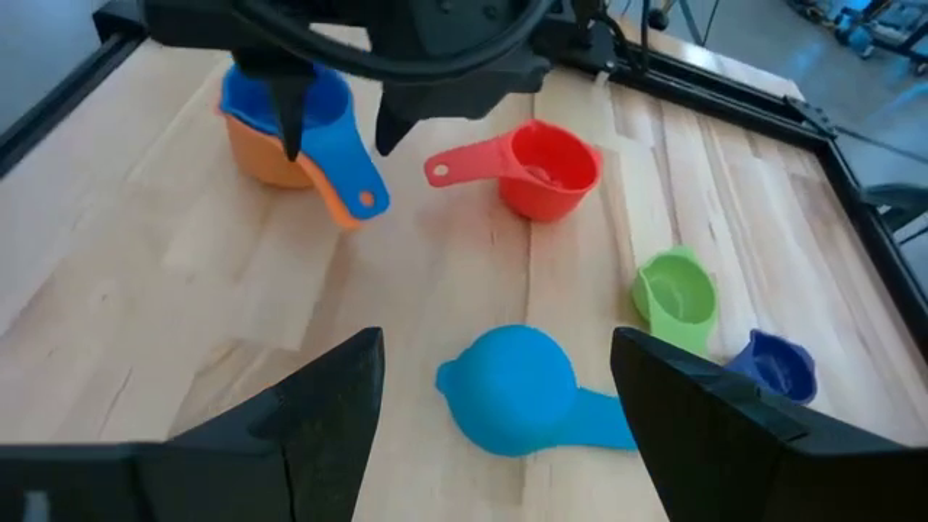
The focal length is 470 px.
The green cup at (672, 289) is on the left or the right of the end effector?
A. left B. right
B. right
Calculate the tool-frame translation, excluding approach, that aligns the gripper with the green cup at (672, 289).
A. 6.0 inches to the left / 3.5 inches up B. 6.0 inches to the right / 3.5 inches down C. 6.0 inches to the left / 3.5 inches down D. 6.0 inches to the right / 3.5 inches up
B. 6.0 inches to the right / 3.5 inches down
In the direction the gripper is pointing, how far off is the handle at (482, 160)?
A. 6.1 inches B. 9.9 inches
B. 9.9 inches
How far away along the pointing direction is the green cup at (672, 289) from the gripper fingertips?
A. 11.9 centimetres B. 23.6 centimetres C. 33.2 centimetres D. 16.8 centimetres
B. 23.6 centimetres
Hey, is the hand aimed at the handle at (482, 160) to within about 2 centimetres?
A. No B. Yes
B. Yes
